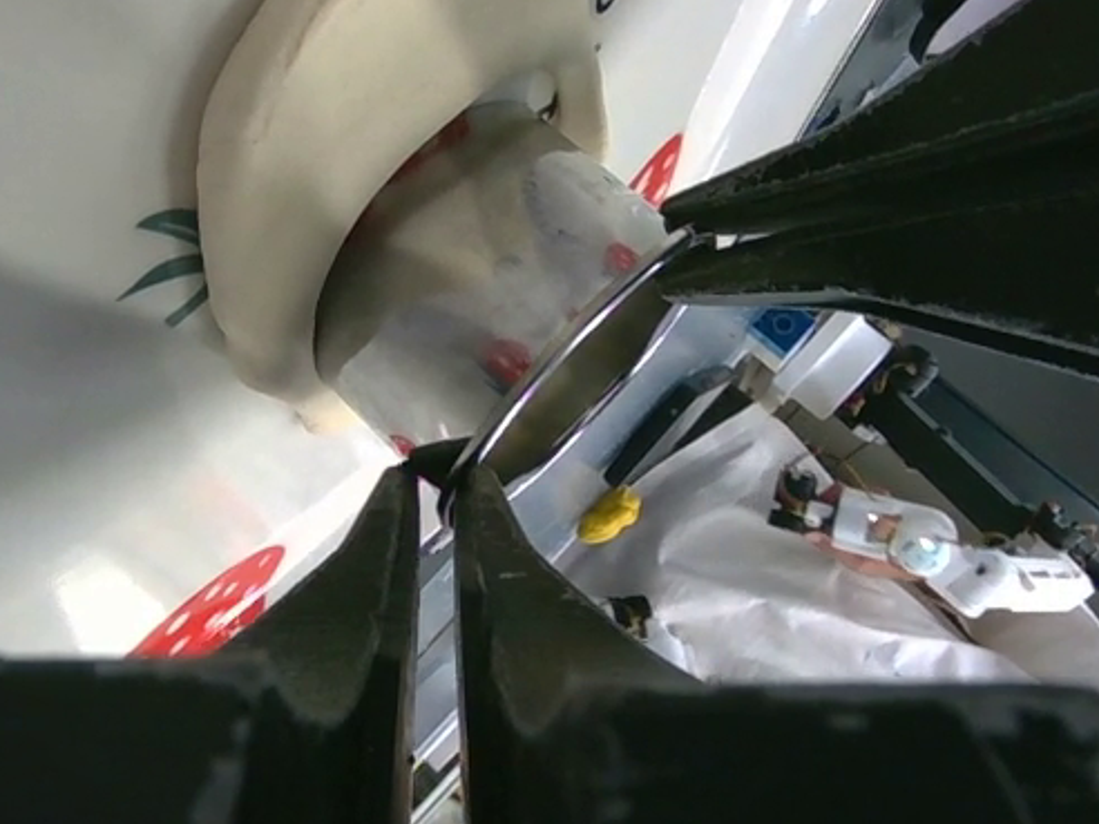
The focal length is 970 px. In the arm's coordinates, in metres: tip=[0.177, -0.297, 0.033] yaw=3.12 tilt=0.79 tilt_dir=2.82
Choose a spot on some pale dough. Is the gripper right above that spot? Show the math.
Pale dough: pixel (429, 3)
Spot straight below the gripper: (338, 383)
Gap right in the image ≈ 0.019 m
Gap up in the image ≈ 0.068 m
Image right, in the arm's axes = (cos(yaw), sin(yaw)) = (cos(3.12), sin(3.12)) = (-1.000, 0.022)
Image up, in the arm's axes = (-sin(yaw), cos(yaw)) = (-0.022, -1.000)
Move = gap right · image right + gap up · image up = 0.019 · (-1.000, 0.022) + 0.068 · (-0.022, -1.000) = (-0.020, -0.068) m
Goal = tip + move = (0.177, -0.297) + (-0.020, -0.068) = (0.157, -0.365) m
Length of the move = √((-0.020)² + (-0.068)²) = 0.071 m
Lined up (within 0.02 m)? 0.071 ≥ 0.02, so no
